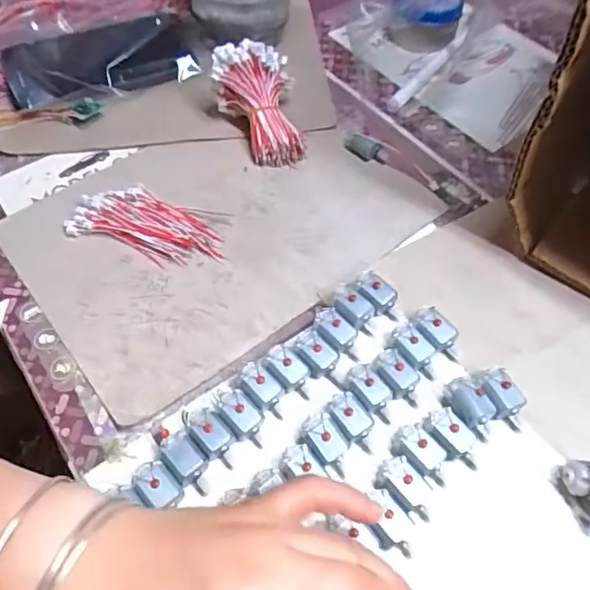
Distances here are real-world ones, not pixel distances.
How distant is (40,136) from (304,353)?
12.36 inches

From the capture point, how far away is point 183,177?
427 mm

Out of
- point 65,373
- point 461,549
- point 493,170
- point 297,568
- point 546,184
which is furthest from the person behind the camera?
point 493,170

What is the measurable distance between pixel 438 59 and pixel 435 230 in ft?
0.632

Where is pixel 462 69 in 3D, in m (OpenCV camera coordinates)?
(0.149, -0.201, 0.484)

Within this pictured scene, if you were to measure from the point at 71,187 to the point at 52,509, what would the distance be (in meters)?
0.288

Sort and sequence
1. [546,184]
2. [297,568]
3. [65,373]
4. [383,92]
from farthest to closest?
[383,92] > [546,184] > [65,373] > [297,568]

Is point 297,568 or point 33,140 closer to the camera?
point 297,568

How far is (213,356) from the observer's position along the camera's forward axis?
339 millimetres

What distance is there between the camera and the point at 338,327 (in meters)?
0.331

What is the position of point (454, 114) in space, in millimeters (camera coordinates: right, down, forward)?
(135, -152, 458)

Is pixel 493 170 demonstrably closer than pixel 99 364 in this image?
No

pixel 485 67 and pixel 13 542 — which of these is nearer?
pixel 13 542

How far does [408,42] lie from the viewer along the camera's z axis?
0.503 metres

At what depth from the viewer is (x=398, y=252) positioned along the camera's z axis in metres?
0.384

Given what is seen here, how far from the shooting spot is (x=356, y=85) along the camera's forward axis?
48.6cm

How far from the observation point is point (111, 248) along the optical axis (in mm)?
392

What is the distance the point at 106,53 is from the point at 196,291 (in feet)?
0.902

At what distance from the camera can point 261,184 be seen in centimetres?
42.5

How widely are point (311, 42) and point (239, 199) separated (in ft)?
0.698

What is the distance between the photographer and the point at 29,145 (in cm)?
45.0

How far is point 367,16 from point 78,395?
434 millimetres

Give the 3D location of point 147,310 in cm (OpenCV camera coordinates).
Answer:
(-10.1, 1.1, 36.1)
